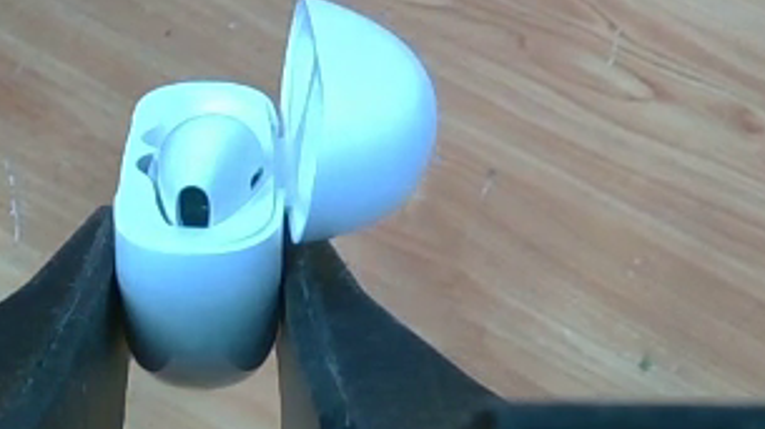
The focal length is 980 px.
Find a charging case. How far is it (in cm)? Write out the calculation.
Position in the image: (347, 134)
Opposite edges: (126, 316), (381, 29)
Apparent span = √((381 − 126)² + (316 − 29)²) = 384 px
Real span ≈ 4.6 cm
Depth = focal length × real span / apparent span = 980 × 4.6 / 384 = 11.7 cm
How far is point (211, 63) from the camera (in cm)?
29.8
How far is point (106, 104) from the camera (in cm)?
28.9
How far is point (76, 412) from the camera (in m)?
0.092
